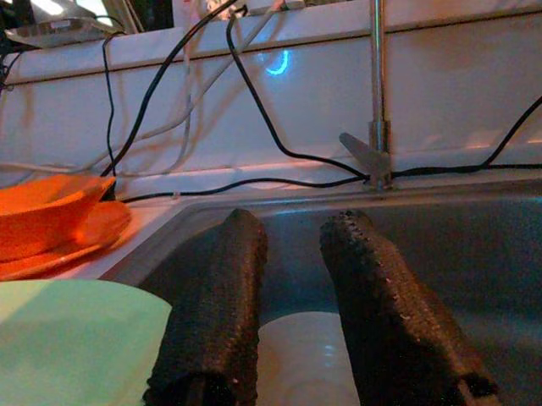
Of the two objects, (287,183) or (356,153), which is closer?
(356,153)

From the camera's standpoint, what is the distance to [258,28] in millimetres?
413

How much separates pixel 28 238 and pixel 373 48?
42.1 cm

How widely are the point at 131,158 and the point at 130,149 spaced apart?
15 mm

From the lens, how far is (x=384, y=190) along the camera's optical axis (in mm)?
431

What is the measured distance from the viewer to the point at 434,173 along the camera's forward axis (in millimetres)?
466

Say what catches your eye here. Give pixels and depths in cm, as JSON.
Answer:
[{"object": "small bowl", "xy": [304, 360], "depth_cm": 33.9}]

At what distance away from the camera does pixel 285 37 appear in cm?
43.1

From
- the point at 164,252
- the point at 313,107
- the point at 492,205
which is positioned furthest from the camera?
the point at 313,107

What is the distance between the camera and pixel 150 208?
47.0cm

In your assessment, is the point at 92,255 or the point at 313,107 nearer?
the point at 92,255

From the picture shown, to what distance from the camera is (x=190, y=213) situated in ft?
1.42

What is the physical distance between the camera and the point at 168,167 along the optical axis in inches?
20.79

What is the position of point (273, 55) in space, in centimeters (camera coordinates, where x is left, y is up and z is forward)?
(-0.6, 19.5, 45.6)

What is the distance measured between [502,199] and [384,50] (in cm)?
21.9

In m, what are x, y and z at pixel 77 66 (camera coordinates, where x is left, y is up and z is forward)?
(0.275, 0.190, 0.480)

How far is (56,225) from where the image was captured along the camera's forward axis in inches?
13.06

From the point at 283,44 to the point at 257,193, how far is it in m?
0.20
